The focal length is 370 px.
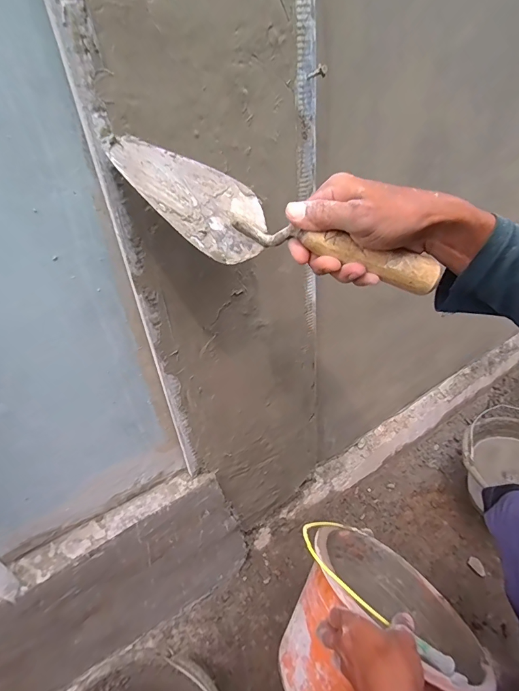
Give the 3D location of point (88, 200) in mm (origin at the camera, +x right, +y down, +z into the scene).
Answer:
(-161, -137, 350)

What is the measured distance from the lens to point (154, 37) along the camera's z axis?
0.305 m

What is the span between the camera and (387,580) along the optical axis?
66.2cm

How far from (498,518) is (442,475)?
0.449 metres

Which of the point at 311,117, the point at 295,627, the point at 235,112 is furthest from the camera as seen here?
the point at 295,627

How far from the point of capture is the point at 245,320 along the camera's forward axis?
50.1cm

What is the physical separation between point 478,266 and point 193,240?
255 millimetres

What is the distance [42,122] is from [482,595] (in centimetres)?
101.1

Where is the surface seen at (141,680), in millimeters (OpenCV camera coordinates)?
(-181, 516, 569)

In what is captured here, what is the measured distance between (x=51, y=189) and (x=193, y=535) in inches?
22.08

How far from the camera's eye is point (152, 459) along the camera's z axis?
0.568 metres

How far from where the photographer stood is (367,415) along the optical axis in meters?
0.869

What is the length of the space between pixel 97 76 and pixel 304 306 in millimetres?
353

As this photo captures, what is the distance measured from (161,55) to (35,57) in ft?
0.317

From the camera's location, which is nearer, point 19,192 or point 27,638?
point 19,192

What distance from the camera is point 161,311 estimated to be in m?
0.431

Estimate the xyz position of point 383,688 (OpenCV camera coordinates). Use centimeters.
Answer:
(11.1, 30.8, 33.2)

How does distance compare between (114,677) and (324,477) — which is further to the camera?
(324,477)

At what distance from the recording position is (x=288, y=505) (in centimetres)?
79.4

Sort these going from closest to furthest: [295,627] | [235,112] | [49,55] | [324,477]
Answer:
[49,55] < [235,112] < [295,627] < [324,477]

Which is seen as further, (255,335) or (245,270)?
(255,335)

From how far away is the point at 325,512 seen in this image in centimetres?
85.6

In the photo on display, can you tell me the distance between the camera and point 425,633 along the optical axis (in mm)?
605
